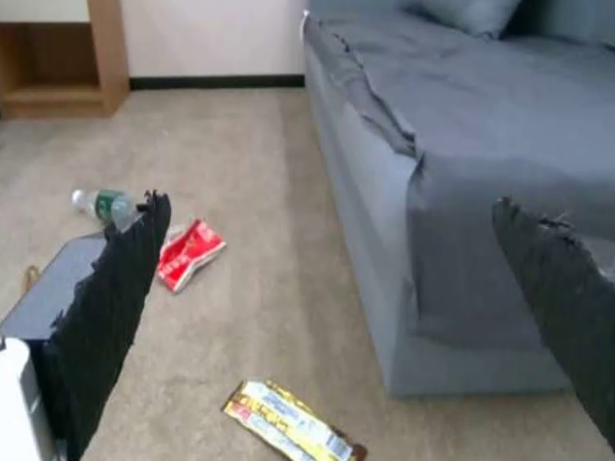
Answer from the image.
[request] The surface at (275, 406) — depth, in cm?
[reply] 61.2 cm
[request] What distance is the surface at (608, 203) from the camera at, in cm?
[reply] 46.6 cm
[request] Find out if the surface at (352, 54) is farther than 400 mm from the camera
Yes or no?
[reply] yes
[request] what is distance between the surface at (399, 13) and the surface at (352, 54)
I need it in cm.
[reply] 64.1 cm
